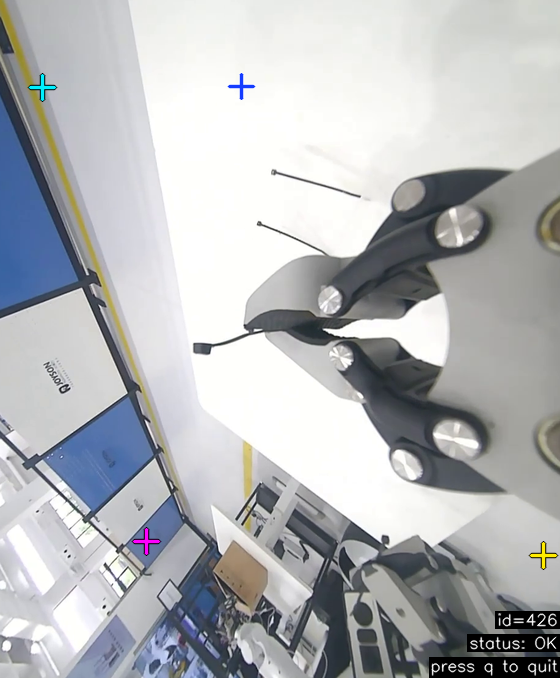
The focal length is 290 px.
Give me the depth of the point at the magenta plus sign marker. 435 cm.
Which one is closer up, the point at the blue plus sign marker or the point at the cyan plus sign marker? The point at the blue plus sign marker.
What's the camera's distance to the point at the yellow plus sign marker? 127 cm.
